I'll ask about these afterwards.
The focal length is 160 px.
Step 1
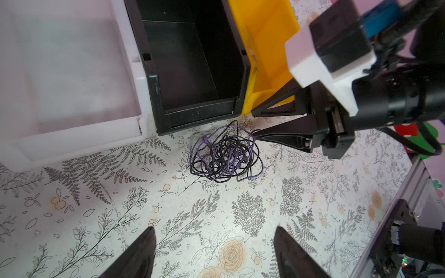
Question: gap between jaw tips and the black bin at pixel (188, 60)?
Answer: 8.9 inches.

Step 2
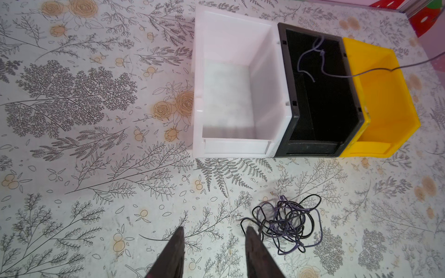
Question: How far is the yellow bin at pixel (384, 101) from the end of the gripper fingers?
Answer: 14.8 inches.

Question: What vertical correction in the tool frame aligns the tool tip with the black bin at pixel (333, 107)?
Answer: Up 0.9 inches.

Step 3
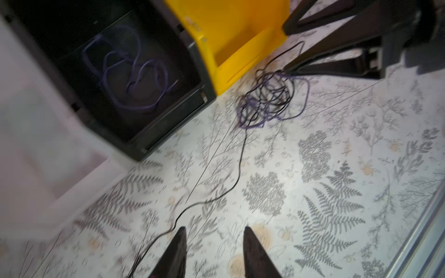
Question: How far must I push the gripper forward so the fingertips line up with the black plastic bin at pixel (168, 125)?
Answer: 4.0 inches.

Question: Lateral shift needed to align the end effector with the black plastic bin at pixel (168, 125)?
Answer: Left 2.2 inches.

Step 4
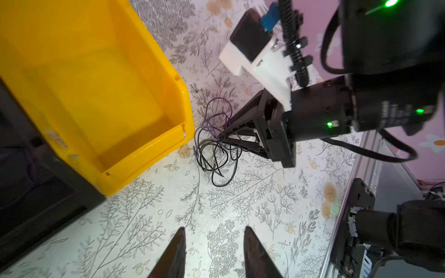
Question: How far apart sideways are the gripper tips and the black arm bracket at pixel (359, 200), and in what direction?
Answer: Right 12.4 inches.

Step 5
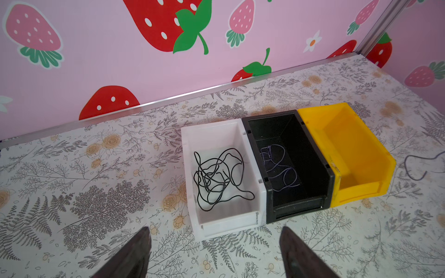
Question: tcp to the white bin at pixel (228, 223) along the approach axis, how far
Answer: 4.1 inches.

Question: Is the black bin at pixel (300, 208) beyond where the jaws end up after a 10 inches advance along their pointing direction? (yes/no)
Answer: No.

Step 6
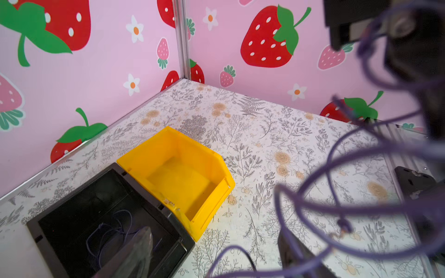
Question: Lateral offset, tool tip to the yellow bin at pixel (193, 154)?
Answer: Left 2.0 inches.

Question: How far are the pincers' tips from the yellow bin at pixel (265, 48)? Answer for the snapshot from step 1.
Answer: 11.8 inches.

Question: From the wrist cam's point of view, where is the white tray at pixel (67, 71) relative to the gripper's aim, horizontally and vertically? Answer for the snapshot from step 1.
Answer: Left 6.8 inches, then up 3.0 inches.

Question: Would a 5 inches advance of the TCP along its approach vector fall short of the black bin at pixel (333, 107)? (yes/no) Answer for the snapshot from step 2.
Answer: Yes.

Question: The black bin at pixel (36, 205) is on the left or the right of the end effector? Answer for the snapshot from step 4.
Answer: Left.

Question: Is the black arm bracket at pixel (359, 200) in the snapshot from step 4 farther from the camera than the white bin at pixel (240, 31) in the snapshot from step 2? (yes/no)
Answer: Yes.

